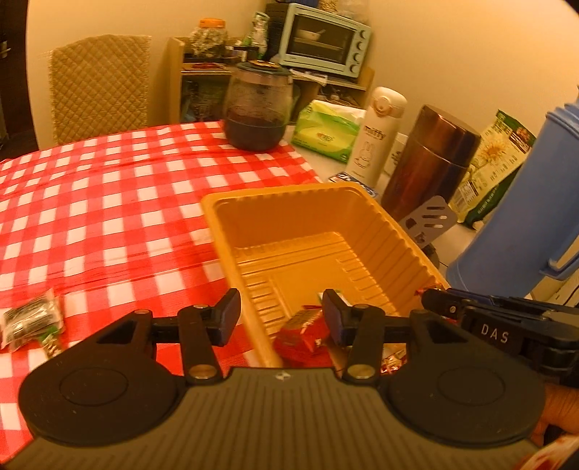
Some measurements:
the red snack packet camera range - 208 mm
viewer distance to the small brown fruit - No small brown fruit in this image
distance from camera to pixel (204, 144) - 487 mm
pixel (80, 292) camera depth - 221 mm
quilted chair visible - True
